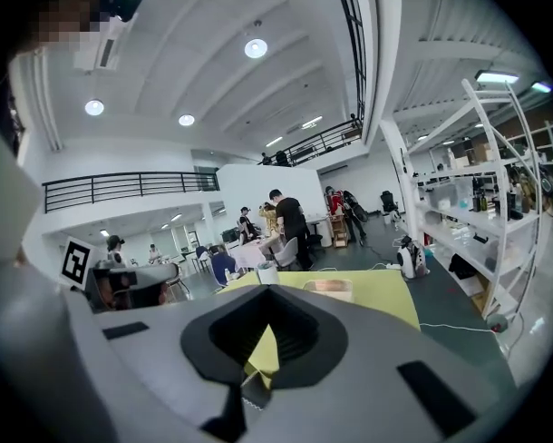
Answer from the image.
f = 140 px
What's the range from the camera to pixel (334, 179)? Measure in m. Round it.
5.47m
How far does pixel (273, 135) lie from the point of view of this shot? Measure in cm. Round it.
775cm
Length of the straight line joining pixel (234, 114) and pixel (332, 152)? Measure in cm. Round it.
470cm
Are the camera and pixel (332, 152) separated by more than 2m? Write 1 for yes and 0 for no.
1
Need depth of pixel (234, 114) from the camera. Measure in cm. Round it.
517cm
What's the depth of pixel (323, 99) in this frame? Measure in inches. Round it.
206in
